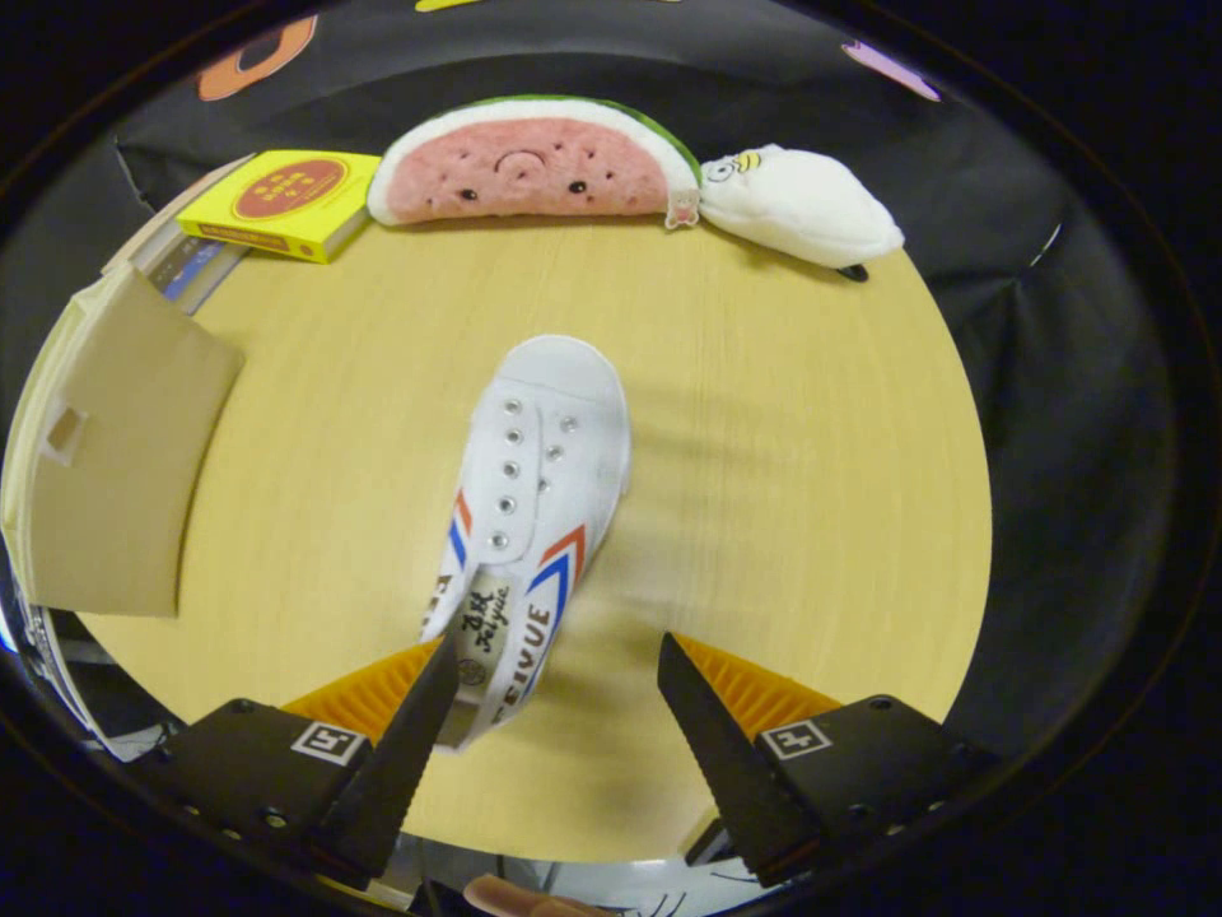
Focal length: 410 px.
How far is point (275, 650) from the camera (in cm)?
18.0
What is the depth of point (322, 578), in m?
0.202
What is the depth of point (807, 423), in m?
0.238
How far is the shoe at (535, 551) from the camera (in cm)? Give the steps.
Actual size ≈ 6.5 cm
Edge pixels: (448, 529), (590, 565)
Size in the image = √((590 - 448)² + (565 - 529)²) = 146 px
Depth = focal length × actual size / size in the image = 410 × 6.5 / 146 = 18.3 cm
